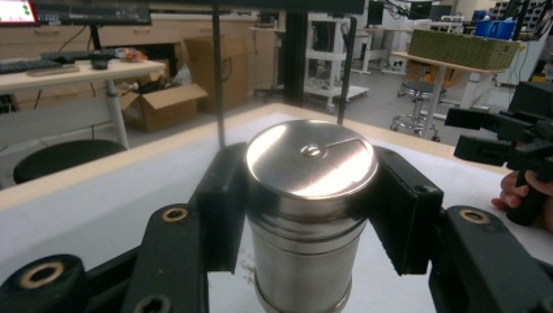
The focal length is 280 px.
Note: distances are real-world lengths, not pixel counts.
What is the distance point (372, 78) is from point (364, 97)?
119.5 centimetres

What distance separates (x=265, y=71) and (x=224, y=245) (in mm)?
3264

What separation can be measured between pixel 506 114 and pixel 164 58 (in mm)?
2636

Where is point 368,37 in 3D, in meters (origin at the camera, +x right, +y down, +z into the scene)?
(1.541, -2.031, 4.767)

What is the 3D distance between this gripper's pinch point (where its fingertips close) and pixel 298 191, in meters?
0.044

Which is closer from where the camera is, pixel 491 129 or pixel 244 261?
pixel 244 261

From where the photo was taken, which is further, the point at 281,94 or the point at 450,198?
the point at 281,94

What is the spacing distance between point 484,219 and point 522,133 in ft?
0.959

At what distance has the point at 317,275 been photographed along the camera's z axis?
0.083 m

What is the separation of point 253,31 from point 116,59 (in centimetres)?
180.6

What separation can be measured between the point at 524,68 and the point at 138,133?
5.036 m

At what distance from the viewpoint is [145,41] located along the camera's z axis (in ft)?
7.589

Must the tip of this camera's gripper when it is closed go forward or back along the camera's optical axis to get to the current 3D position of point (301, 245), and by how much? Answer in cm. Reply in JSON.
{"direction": "back", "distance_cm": 3.7}

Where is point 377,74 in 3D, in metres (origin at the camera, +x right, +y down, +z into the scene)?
(1.641, -1.348, 4.622)

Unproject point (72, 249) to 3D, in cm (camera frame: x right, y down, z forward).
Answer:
(-18.8, 8.5, 25.8)

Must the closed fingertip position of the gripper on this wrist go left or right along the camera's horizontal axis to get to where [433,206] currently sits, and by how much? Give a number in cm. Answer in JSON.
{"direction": "right", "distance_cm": 2.9}

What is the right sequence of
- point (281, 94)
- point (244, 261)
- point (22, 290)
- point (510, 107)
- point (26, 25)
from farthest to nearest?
point (281, 94) → point (510, 107) → point (26, 25) → point (244, 261) → point (22, 290)

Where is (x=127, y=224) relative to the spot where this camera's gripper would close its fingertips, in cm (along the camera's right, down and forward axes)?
(-16.4, 6.2, 17.7)

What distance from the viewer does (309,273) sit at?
0.082m

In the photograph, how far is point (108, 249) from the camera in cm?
26.0

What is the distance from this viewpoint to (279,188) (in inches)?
2.79

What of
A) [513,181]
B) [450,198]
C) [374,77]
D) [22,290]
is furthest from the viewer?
[374,77]

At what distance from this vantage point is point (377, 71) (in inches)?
193.79

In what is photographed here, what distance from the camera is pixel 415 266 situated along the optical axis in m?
0.075

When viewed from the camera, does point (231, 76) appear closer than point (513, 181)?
No

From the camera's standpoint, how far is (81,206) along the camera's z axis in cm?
31.4

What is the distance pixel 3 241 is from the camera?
26.4 centimetres
